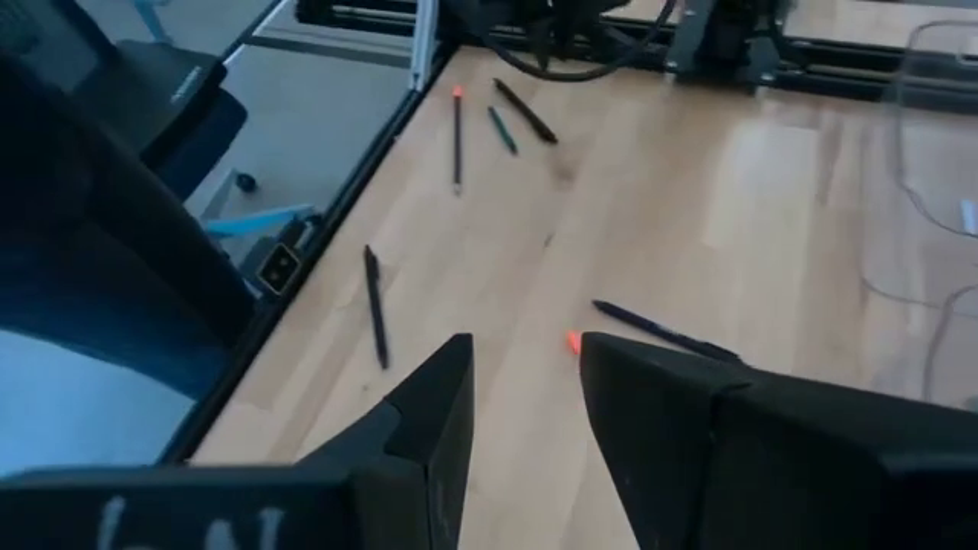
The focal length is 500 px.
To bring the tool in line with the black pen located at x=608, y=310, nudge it right.
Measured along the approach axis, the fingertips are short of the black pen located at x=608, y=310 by 32.6 cm.
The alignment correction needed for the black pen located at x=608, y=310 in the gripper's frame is 10.3 cm to the right and 14.2 cm down.
